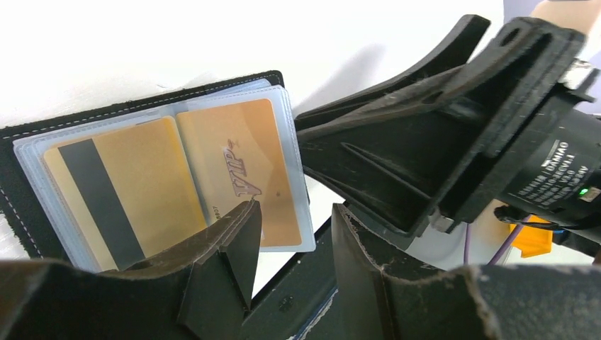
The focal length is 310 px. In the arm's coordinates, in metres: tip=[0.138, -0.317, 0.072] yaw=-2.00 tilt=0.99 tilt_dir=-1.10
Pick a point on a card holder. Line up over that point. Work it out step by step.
Card holder: at (23, 210)
Spot straight below the gripper: (284, 204)
Gap right in the picture ≈ -0.097 m
Gap up in the picture ≈ 0.006 m
Picture right, in the arm's axes = (cos(yaw), sin(yaw)) = (cos(-2.00), sin(-2.00)) = (-0.416, -0.909)
Picture up, in the arm's axes = (-sin(yaw), cos(yaw)) = (0.909, -0.416)
Move = gap right × picture right + gap up × picture up = -0.097 × (-0.416, -0.909) + 0.006 × (0.909, -0.416) = (0.046, 0.086) m
Target = tip + move = (0.138, -0.317) + (0.046, 0.086) = (0.184, -0.231) m
Length of the move = √(0.046² + 0.086²) = 0.098 m
Lined up before moving (within 0.02 m)? 0.098 ≥ 0.02, so no
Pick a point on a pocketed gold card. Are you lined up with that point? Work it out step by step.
Pocketed gold card: at (241, 166)
Spot straight below the gripper: (284, 204)
Gap right in the picture ≈ -0.013 m
Gap up in the picture ≈ 0.019 m
Picture right, in the arm's axes = (cos(yaw), sin(yaw)) = (cos(-2.00), sin(-2.00)) = (-0.416, -0.909)
Picture up, in the arm's axes = (-sin(yaw), cos(yaw)) = (0.909, -0.416)
Move = gap right × picture right + gap up × picture up = -0.013 × (-0.416, -0.909) + 0.019 × (0.909, -0.416) = (0.023, 0.004) m
Target = tip + move = (0.138, -0.317) + (0.023, 0.004) = (0.161, -0.313) m
Length of the move = √(0.023² + 0.004²) = 0.023 m
Lined up (within 0.02 m)? 0.023 ≥ 0.02, so no
